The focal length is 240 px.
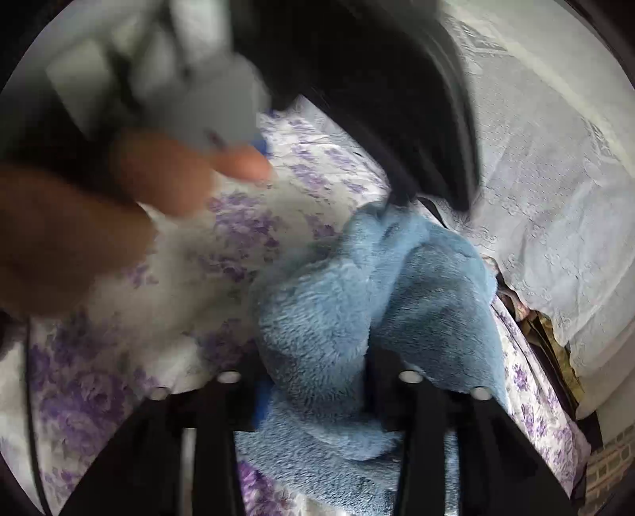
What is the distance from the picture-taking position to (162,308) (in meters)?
0.11

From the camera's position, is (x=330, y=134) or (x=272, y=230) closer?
(x=272, y=230)

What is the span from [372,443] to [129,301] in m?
0.14

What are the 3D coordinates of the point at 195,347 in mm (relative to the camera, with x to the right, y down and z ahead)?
(-68, 43, 117)

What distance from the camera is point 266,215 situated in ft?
0.70

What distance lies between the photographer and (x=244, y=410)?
0.07 metres

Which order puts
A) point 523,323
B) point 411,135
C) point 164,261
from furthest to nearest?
point 523,323 → point 164,261 → point 411,135

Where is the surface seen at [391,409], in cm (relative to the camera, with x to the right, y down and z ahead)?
(2.3, 4.4, 6.6)

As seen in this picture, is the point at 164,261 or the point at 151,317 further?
the point at 164,261

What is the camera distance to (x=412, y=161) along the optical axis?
7.9 centimetres

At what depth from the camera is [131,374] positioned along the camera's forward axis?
85 millimetres

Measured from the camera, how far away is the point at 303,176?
1.055 feet

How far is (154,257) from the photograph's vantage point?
0.12 metres

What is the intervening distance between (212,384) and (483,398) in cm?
9.4

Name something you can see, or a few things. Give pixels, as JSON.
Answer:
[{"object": "garment", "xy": [445, 310]}, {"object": "white lace cover", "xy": [556, 199]}]

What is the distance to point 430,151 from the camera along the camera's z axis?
0.07 meters

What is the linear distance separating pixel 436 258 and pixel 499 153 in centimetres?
53.8

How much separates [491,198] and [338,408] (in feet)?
2.04
